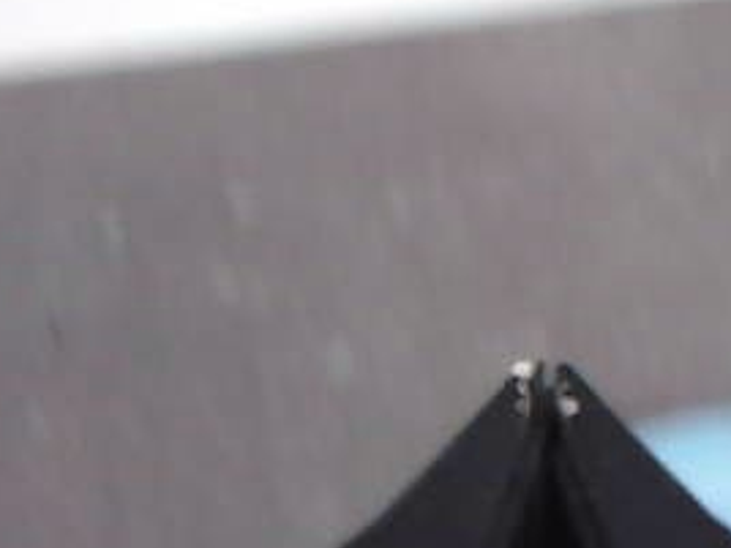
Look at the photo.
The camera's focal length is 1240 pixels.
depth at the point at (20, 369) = 56.1 centimetres.
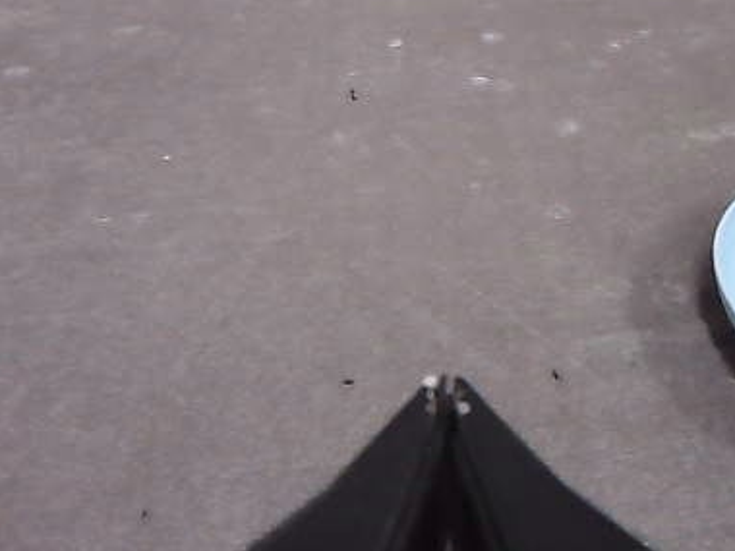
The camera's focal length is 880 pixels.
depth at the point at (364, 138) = 46.1 centimetres.
